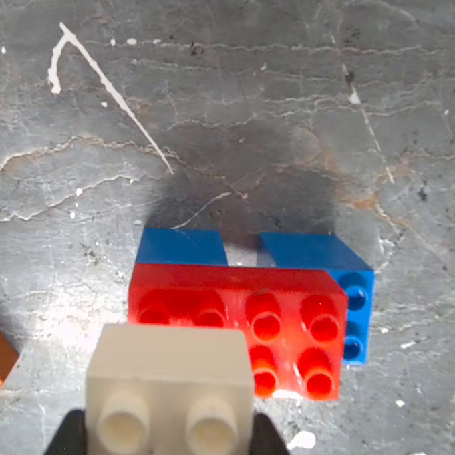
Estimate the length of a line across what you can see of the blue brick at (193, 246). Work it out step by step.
Physical span ≈ 3.1 cm
Edges: (139, 245), (223, 248)
Span in pixels = √((223 − 139)² + (248 − 245)²) = 84 px
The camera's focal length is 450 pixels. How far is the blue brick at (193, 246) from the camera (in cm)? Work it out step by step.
Distance from the camera = focal length × physical span ÷ span in pixels = 450 × 3.1 ÷ 84 = 16.6 cm
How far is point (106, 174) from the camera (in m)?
0.178
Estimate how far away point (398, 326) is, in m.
0.187
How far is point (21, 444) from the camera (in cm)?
19.8
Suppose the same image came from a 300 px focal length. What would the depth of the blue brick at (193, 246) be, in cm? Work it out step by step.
Distance from the camera = focal length × physical span ÷ span in pixels = 300 × 3.1 ÷ 84 = 11.1 cm
